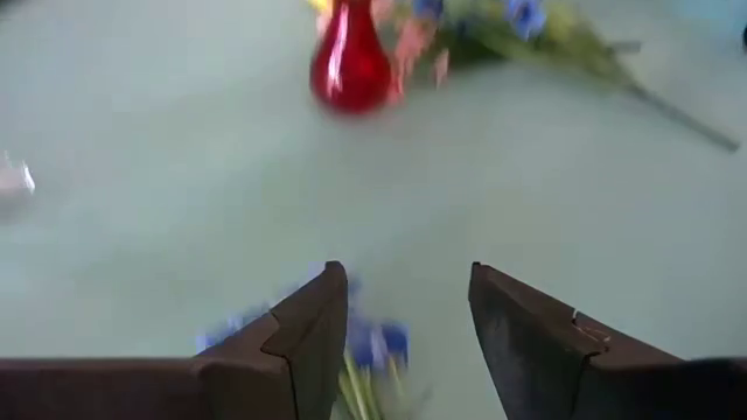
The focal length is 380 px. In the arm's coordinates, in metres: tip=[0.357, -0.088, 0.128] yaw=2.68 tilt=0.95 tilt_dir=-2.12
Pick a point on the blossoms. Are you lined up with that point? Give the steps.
Blossoms: at (376, 345)
Going straight down, the gripper lands at: (368, 372)
Error right in the picture ≈ 0.005 m
Error up in the picture ≈ 0.015 m
Picture right, in the arm's axes = (cos(yaw), sin(yaw)) = (cos(2.68), sin(2.68)) = (-0.895, 0.445)
Picture up, in the arm's axes = (-sin(yaw), cos(yaw)) = (-0.445, -0.895)
Move = error right × picture right + error up × picture up = 0.005 × (-0.895, 0.445) + 0.015 × (-0.445, -0.895) = (-0.011, -0.011) m
Target = tip + move = (0.357, -0.088) + (-0.011, -0.011) = (0.346, -0.099) m
Length of the move = √((-0.011)² + (-0.011)²) = 0.016 m
Lined up (within 0.02 m)? 0.016 < 0.02, so yes
